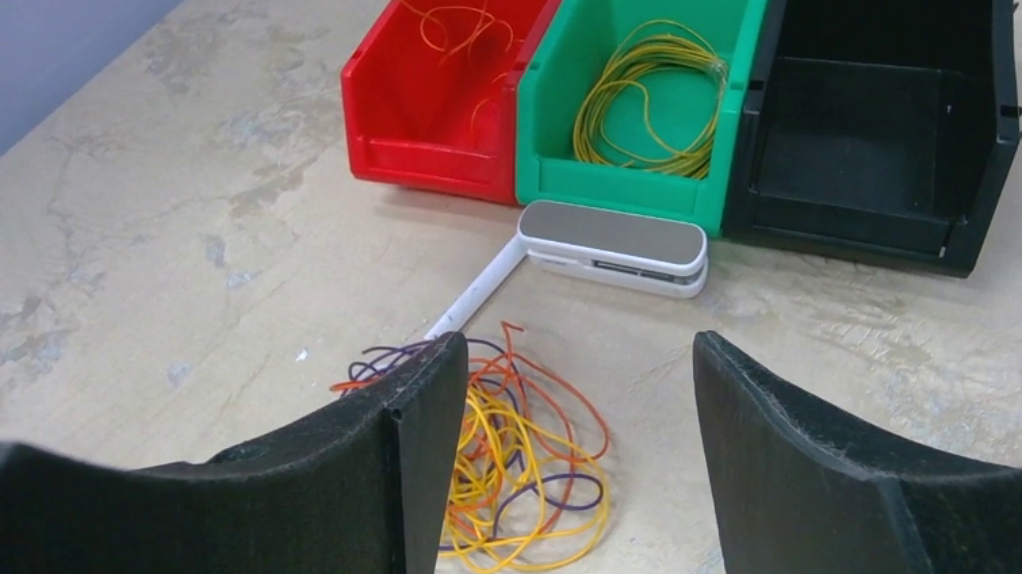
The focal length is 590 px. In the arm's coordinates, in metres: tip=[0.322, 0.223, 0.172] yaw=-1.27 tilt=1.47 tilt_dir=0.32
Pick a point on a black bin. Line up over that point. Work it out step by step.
Black bin: at (879, 131)
Where the gripper would land: (643, 493)
Gap right in the image ≈ 0.159 m
Gap up in the image ≈ 0.208 m
Image right, in the arm's axes = (cos(yaw), sin(yaw)) = (cos(-1.27), sin(-1.27)) = (0.296, -0.955)
Image up, in the arm's axes = (-sin(yaw), cos(yaw)) = (0.955, 0.296)
Move = gap right × image right + gap up × image up = 0.159 × (0.296, -0.955) + 0.208 × (0.955, 0.296) = (0.246, -0.090) m
Target = tip + move = (0.322, 0.223) + (0.246, -0.090) = (0.568, 0.133) m
Length of the move = √(0.246² + (-0.090)²) = 0.262 m
Lined up to begin with (within 0.02 m)? 0.262 ≥ 0.02, so no
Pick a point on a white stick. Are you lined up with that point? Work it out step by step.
White stick: at (496, 274)
Where the gripper would land: (643, 493)
Gap right in the image ≈ -0.079 m
Gap up in the image ≈ 0.125 m
Image right, in the arm's axes = (cos(yaw), sin(yaw)) = (cos(-1.27), sin(-1.27)) = (0.296, -0.955)
Image up, in the arm's axes = (-sin(yaw), cos(yaw)) = (0.955, 0.296)
Move = gap right × image right + gap up × image up = -0.079 × (0.296, -0.955) + 0.125 × (0.955, 0.296) = (0.096, 0.112) m
Target = tip + move = (0.322, 0.223) + (0.096, 0.112) = (0.418, 0.335) m
Length of the move = √(0.096² + 0.112²) = 0.148 m
Lined up (within 0.02 m)? 0.148 ≥ 0.02, so no
